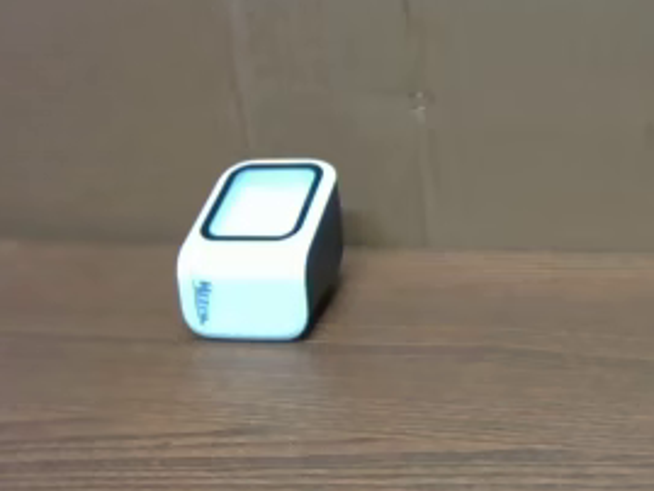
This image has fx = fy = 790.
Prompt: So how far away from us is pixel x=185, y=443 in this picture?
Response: approximately 44.9 cm

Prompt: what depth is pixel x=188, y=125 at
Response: approximately 70.3 cm

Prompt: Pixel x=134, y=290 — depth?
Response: approximately 65.2 cm

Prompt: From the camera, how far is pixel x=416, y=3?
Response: approximately 59.1 cm

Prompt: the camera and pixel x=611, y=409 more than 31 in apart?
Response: no

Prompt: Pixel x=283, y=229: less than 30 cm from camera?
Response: no

